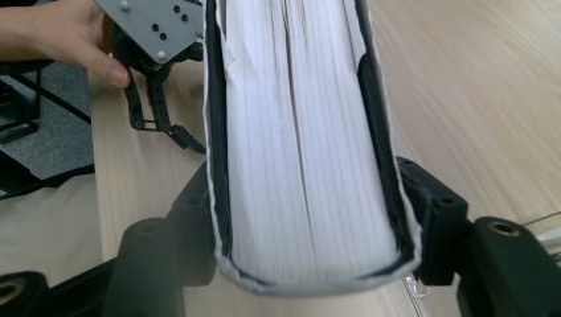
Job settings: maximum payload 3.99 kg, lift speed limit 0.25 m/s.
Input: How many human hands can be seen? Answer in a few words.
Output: One hand
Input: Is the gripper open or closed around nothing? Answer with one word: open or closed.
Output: Open
Input: Which object lies further away from the lens, the book located at <298, 132> or the point at <498, 173>?
Output: the point at <498, 173>
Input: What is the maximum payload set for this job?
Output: The maximum payload is 3.99 kg.
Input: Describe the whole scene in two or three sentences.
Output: A thick book with white pages and a pale cover is held up close to the camera, between black gripper parts. Below it is a light wood-grain surface. At the upper left, a person's hand is next to a metal and black mechanical device, with a grey floor beyond.
